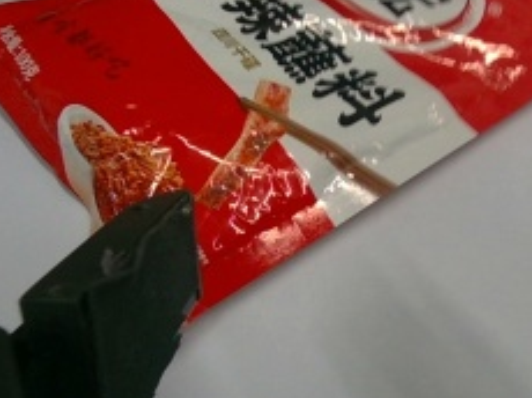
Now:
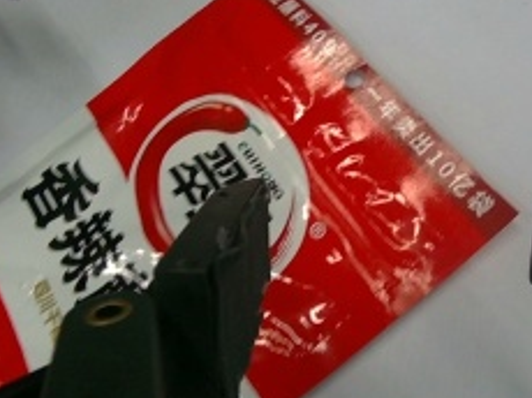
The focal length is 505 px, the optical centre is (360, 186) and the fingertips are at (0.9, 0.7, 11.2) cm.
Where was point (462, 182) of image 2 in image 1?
out of view
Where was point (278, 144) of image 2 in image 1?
out of view
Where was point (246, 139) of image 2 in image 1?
out of view
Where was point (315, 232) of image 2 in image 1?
[493, 10]
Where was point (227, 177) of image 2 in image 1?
out of view
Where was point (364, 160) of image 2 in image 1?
out of view
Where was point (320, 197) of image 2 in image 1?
out of view
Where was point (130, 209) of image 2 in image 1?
out of view
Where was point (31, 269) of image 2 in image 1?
[206, 19]
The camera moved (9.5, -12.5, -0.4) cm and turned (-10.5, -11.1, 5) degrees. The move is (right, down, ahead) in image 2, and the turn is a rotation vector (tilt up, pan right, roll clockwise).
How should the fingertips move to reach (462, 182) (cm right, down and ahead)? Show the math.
Same point in image 1: out of view, so can't triangulate
Depth ≈ 17.4 cm
Right of the camera = (x − centre x) × depth ÷ focal length = (462 − 360) × 17.4 ÷ 505 = 3.5 cm
Down from the camera = (y − centre y) × depth ÷ focal length = (182 − 186) × 17.4 ÷ 505 = -0.1 cm
From the fingertips = (right, down, depth) − fingertips = (3.5, -0.1, 17.4) − (0.9, 0.7, 11.2) = (2.6, -0.8, 6.2) cm
Between the fingers? no
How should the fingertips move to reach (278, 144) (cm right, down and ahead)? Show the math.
Same point in image 1: out of view, so can't triangulate
Depth ≈ 19.0 cm
Right of the camera = (x − centre x) × depth ÷ focal length = (278 − 360) × 19.0 ÷ 505 = -3.1 cm
Down from the camera = (y − centre y) × depth ÷ focal length = (144 − 186) × 19.0 ÷ 505 = -1.6 cm
From the fingertips = (right, down, depth) − fingertips = (-3.1, -1.6, 19.0) − (0.9, 0.7, 11.2) = (-4.0, -2.3, 7.8) cm
Between the fingers? no
